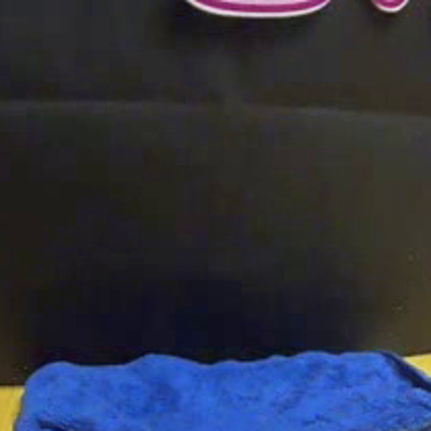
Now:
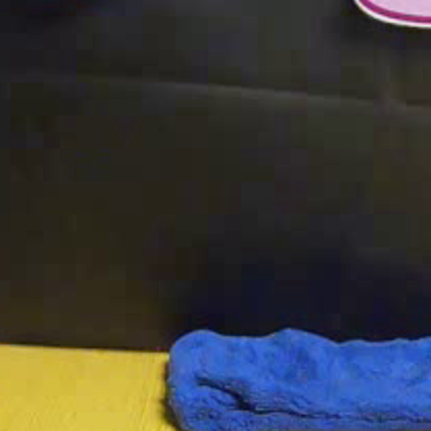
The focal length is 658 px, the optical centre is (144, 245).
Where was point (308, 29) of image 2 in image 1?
[134, 30]
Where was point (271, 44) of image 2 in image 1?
[91, 50]
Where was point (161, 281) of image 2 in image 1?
[13, 312]
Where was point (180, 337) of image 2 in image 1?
[34, 371]
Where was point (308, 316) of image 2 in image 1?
[168, 341]
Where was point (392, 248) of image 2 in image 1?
[251, 261]
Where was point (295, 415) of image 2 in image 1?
out of view
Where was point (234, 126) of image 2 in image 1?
[58, 143]
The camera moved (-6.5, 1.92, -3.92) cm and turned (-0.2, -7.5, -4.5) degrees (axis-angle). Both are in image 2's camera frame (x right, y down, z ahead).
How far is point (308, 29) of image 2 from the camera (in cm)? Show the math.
Same point in image 1: (134, 30)
Lens distortion: too large to triangulate
Estimated depth ≈ 48.2 cm
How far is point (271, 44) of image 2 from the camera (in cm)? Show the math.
Same point in image 1: (91, 50)
Lens distortion: too large to triangulate
Estimated depth ≈ 48.8 cm
